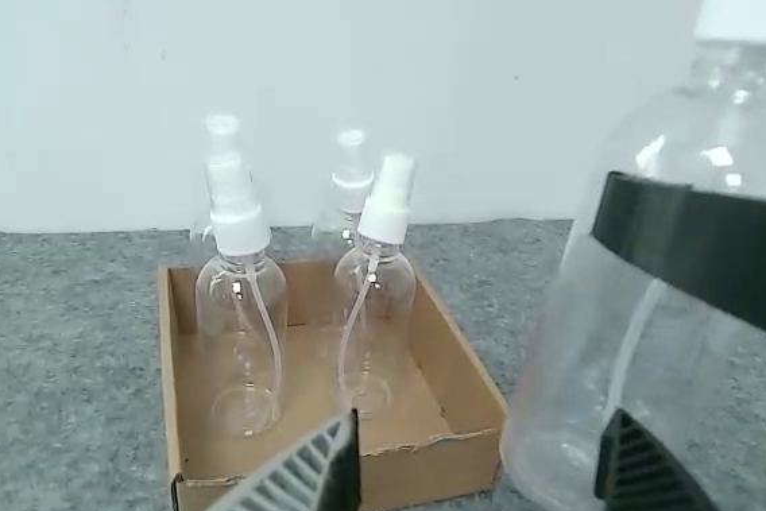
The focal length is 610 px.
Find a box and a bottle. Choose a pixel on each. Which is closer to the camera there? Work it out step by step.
Box: pixel (428, 451), depth ~ 29.5 cm
Bottle: pixel (374, 275), depth ~ 33.7 cm
Comparison: 29.5 < 33.7
Answer: box
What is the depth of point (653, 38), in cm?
56.5
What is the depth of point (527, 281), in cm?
54.9
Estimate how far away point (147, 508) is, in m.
0.313
